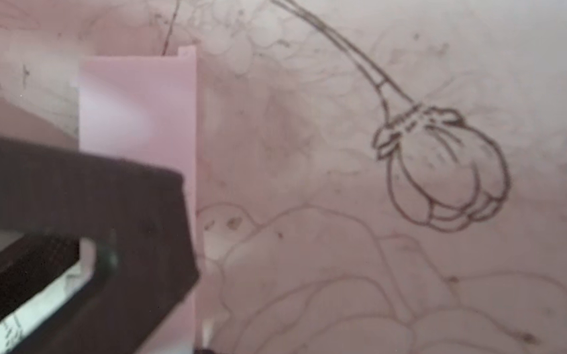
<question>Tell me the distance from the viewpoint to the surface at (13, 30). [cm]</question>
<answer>About 9.3 centimeters from the camera.</answer>
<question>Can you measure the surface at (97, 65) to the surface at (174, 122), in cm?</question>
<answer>Around 1.9 centimeters, point to point.</answer>
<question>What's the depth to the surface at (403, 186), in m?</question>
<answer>Depth: 0.096 meters.</answer>
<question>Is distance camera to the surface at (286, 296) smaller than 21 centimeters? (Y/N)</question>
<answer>Y.</answer>
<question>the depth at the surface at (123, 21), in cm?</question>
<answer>Looks like 9.2 centimeters.</answer>
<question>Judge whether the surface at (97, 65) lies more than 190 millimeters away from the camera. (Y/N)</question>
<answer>N.</answer>
